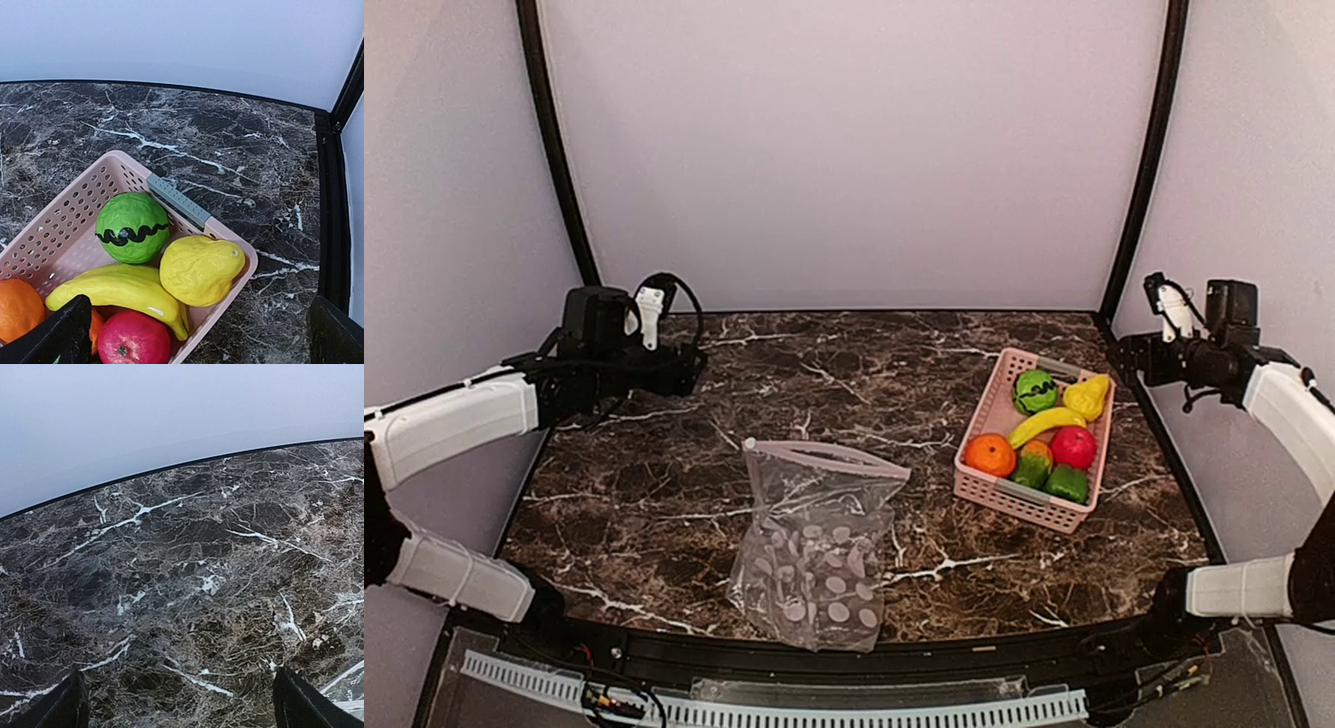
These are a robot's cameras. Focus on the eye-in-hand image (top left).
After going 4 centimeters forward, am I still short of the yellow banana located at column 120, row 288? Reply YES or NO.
YES
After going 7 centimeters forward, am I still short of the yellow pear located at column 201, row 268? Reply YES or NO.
YES
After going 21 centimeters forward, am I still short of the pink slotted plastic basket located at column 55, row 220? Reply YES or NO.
NO
